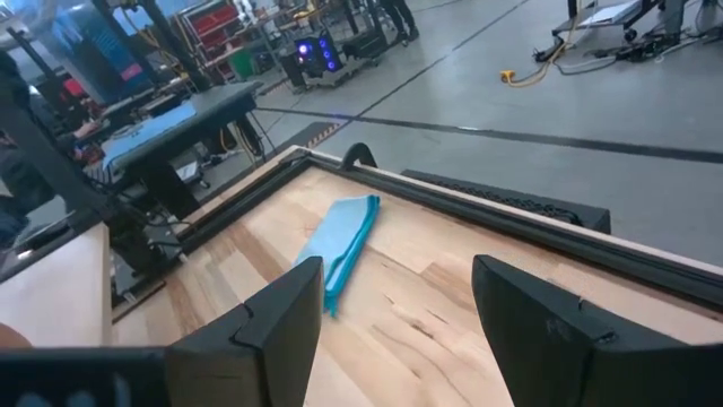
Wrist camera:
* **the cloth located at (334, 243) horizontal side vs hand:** left
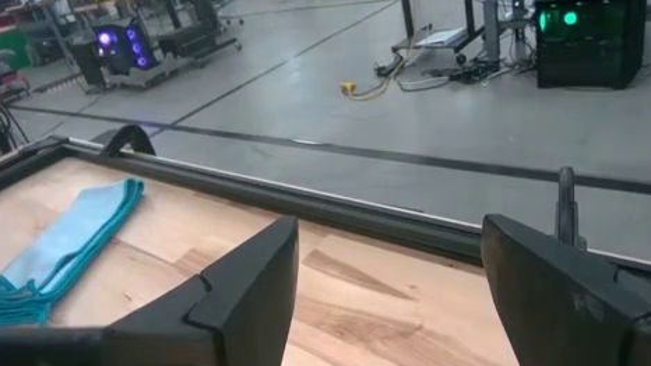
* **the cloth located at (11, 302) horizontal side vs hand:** left
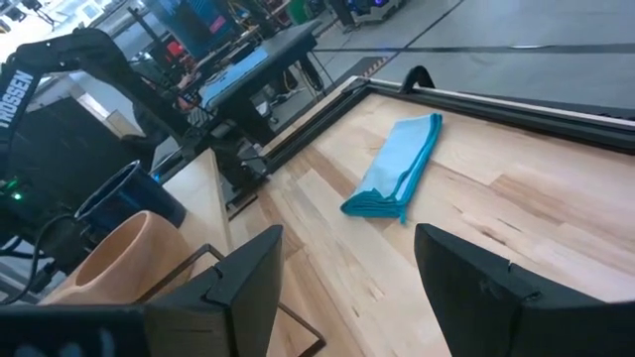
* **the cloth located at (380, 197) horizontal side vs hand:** right
